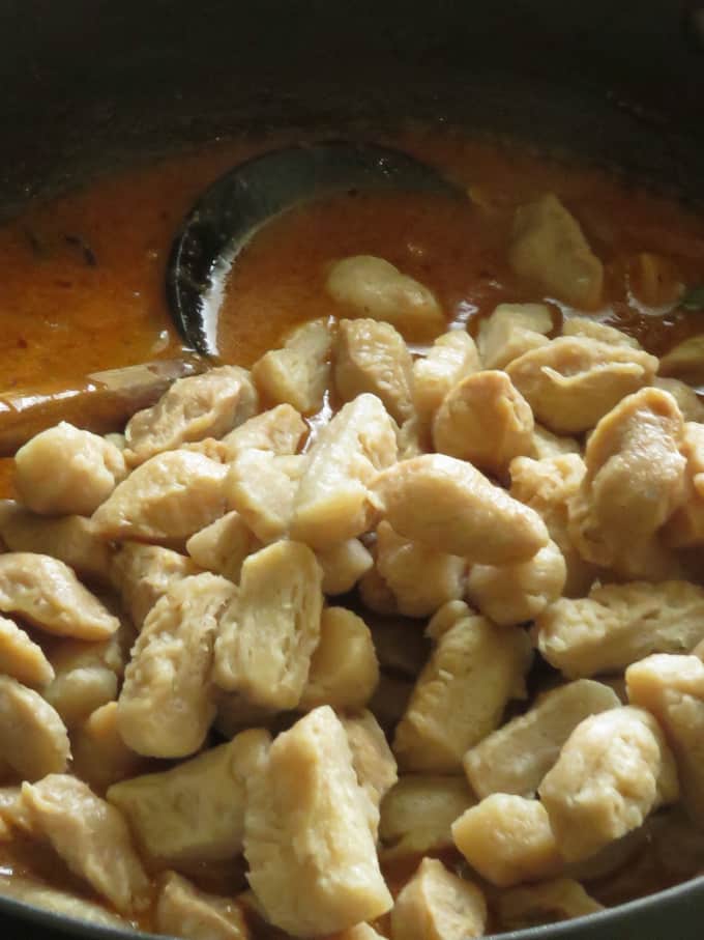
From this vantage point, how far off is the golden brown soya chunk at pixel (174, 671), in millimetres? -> Around 394 millimetres.
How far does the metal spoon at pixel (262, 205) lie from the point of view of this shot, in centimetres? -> I'd say 55.2 centimetres.
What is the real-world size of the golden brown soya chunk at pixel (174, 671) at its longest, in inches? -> Roughly 1.5 inches at its longest.
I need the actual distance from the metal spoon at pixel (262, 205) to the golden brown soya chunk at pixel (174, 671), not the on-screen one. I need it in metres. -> roughly 0.197 metres
